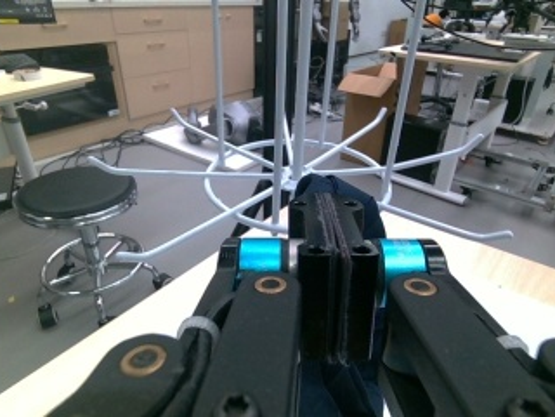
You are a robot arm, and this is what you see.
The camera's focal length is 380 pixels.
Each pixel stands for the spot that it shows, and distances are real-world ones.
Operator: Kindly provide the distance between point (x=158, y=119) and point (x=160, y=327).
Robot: 106.4in.
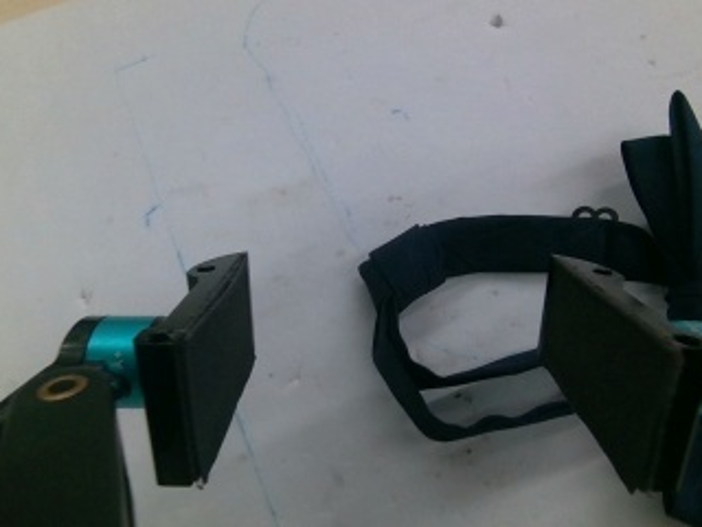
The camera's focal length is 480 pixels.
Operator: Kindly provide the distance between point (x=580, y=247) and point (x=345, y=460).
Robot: 3.6in.
